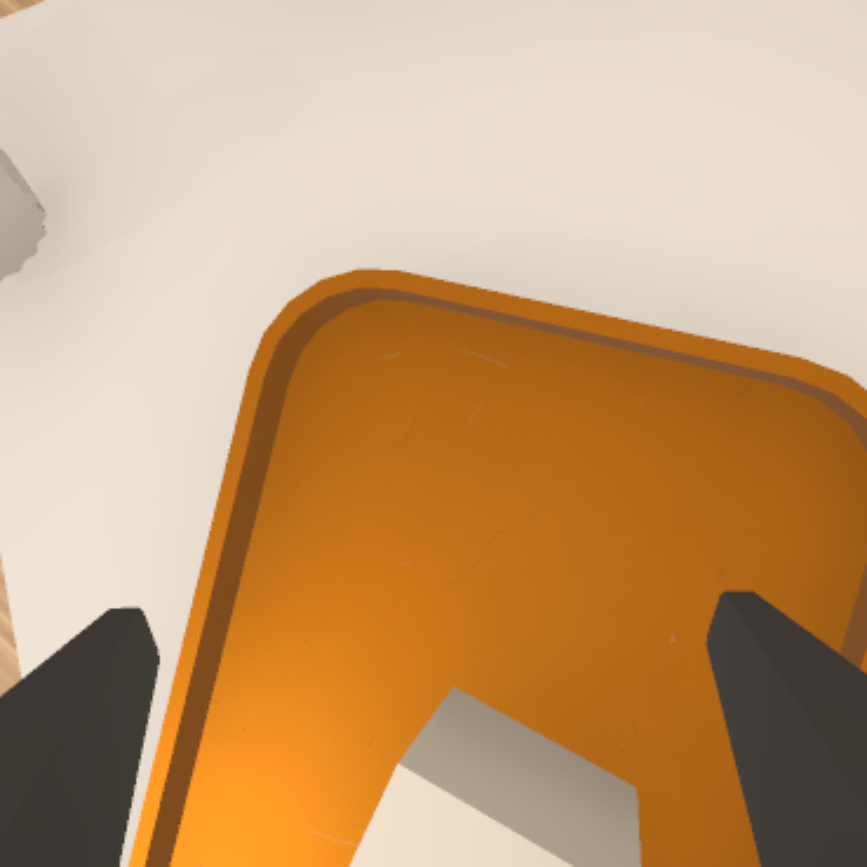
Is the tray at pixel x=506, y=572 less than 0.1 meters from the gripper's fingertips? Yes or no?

yes

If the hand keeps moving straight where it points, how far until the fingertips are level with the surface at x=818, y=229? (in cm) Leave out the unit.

7.1

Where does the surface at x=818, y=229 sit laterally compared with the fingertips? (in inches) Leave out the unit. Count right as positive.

3.0

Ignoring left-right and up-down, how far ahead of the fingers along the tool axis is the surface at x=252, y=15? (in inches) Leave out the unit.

5.2

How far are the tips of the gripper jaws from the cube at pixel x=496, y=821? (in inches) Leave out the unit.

1.4

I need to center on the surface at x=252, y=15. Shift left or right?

left

